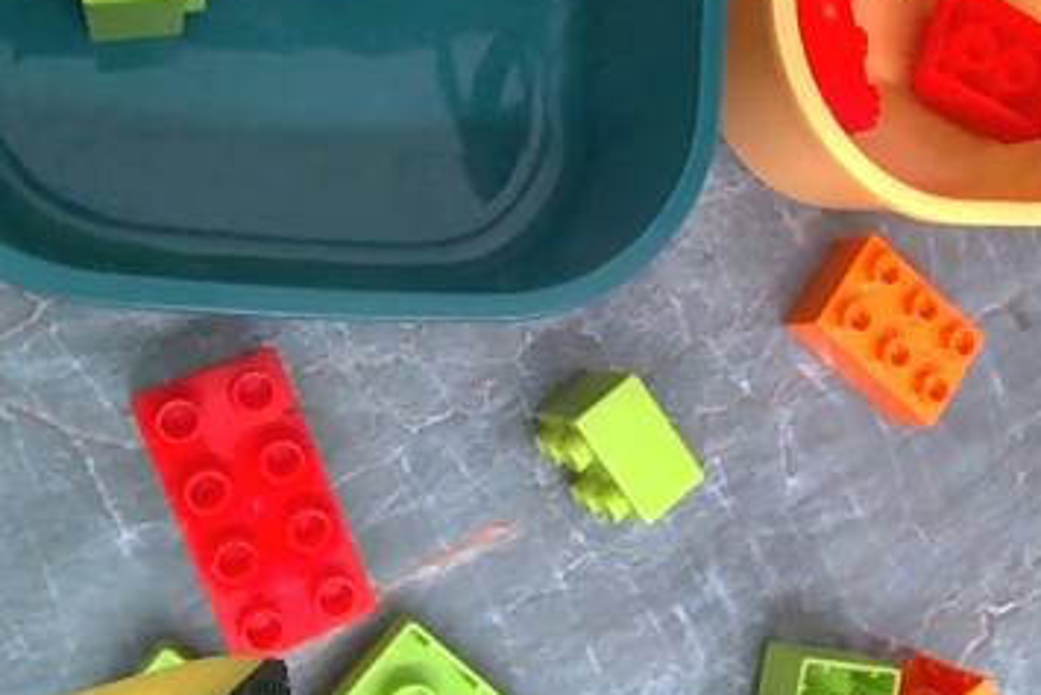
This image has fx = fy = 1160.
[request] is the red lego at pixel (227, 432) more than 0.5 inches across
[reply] yes
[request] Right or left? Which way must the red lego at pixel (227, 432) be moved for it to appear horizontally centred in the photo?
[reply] right
